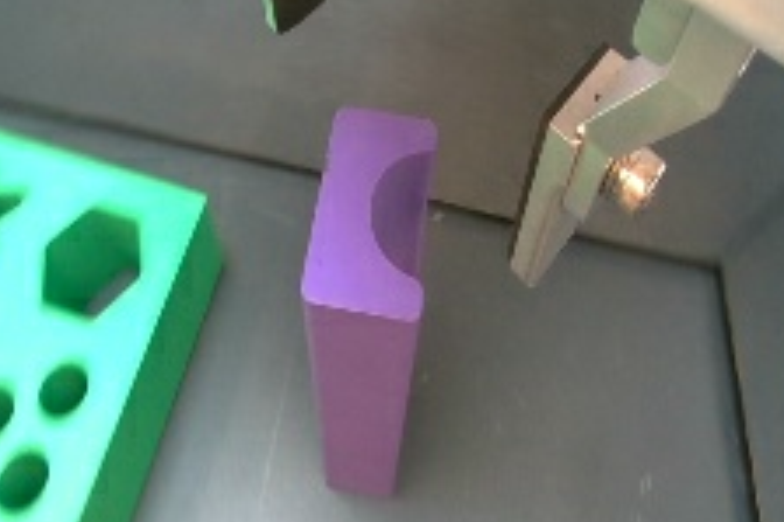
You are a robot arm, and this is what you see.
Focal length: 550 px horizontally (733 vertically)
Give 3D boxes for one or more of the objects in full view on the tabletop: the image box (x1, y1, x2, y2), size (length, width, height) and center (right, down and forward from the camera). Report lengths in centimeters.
- purple block: [301, 109, 438, 494], [5.9, 3.6, 14.9], [-0.9, 2.2, 23.5] cm

